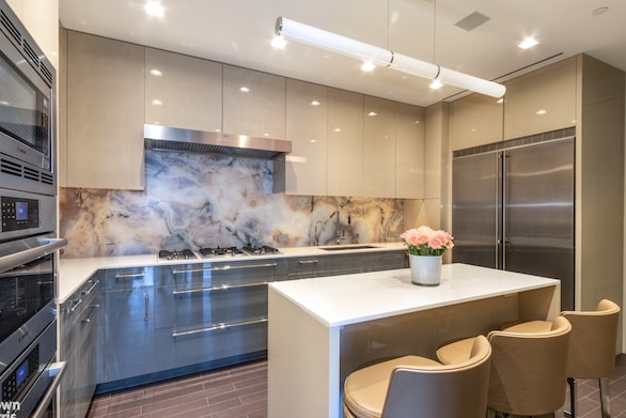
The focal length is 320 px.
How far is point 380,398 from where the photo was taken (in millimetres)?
1186

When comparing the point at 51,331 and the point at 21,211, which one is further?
the point at 51,331

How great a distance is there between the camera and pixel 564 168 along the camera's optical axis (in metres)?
2.74

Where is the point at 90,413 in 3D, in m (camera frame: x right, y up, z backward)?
(-1.51, -1.38, -2.21)

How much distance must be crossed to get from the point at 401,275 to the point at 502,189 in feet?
6.31

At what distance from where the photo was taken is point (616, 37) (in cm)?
243

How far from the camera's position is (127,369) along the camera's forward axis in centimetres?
246

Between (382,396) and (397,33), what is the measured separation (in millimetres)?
2411

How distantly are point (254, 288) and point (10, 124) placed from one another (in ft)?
7.28

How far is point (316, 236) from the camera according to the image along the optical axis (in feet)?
12.6

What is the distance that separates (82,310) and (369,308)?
1.69 m

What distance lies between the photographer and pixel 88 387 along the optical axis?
210 cm

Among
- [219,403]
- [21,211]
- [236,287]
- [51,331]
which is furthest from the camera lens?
[236,287]

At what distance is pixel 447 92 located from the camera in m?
3.61

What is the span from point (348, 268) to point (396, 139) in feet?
5.68

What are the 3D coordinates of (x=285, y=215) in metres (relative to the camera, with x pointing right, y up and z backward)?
(-0.30, -0.07, -3.67)

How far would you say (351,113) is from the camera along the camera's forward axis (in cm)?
364

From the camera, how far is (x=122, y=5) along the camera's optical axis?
219 centimetres

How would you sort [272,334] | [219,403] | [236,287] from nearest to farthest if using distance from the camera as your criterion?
[272,334] → [219,403] → [236,287]

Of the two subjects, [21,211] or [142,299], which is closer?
[21,211]

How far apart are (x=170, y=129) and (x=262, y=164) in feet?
3.60

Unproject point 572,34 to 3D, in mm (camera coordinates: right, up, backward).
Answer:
(1990, 1335, -2399)

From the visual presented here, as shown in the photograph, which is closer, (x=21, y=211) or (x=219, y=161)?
(x=21, y=211)
